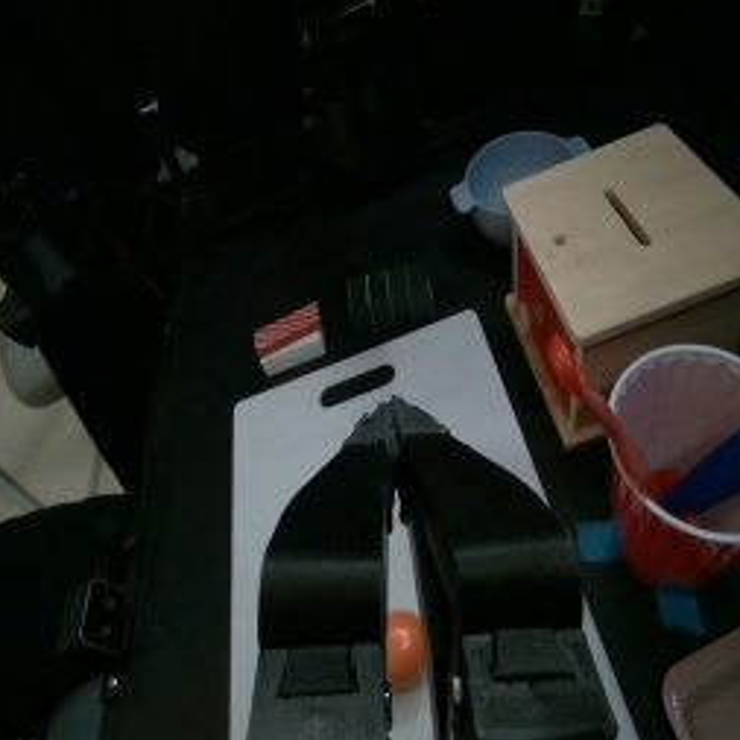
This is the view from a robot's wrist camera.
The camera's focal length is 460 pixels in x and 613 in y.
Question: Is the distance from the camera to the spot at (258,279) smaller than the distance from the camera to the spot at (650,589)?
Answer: No.

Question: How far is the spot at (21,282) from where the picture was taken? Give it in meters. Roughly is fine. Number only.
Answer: 0.66

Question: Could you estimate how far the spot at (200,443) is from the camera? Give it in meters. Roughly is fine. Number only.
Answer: 0.50

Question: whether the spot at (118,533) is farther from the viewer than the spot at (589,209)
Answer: Yes.

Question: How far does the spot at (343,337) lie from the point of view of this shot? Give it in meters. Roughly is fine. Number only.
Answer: 0.53

